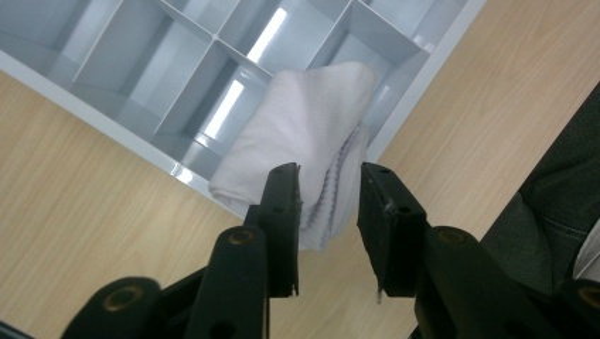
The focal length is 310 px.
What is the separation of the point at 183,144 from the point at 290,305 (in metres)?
0.172

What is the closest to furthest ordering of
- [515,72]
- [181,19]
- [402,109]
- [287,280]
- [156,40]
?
[287,280] → [402,109] → [181,19] → [156,40] → [515,72]

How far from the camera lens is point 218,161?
9.33 inches

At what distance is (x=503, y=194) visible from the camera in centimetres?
27.9

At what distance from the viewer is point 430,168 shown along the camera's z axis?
27.3 cm

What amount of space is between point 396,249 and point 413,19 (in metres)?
0.240

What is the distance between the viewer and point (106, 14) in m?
0.241

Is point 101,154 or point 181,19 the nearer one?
point 181,19

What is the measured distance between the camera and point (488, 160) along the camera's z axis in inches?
10.82

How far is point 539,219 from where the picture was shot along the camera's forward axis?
0.376 meters

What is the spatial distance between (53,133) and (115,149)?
0.165 feet

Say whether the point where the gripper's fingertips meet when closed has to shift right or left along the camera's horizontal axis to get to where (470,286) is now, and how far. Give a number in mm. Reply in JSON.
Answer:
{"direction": "right", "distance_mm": 21}

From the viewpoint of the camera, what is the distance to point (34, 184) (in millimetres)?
252

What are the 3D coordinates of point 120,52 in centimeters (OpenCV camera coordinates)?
(-12.9, -8.4, 21.9)

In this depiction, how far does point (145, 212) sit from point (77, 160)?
69 mm

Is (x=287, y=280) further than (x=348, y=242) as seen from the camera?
No

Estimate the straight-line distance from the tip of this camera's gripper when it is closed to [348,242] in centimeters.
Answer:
17.5

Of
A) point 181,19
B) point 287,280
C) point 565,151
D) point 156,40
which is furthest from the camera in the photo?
point 565,151

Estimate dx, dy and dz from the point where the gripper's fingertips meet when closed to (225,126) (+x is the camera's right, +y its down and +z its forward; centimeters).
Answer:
(-7.1, -4.4, 14.2)

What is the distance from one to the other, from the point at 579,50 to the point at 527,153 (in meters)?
0.099

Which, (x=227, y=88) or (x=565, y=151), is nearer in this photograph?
(x=227, y=88)

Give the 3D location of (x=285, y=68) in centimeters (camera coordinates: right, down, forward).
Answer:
(-1.2, -8.4, 25.3)

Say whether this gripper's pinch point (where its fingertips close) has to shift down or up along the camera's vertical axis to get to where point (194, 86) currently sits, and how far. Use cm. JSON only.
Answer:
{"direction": "up", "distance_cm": 6.5}

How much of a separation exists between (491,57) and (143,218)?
0.331 m

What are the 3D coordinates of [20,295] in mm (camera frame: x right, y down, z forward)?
(-240, 109, 262)

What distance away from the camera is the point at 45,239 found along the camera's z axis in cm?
25.8

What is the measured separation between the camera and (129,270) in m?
0.266
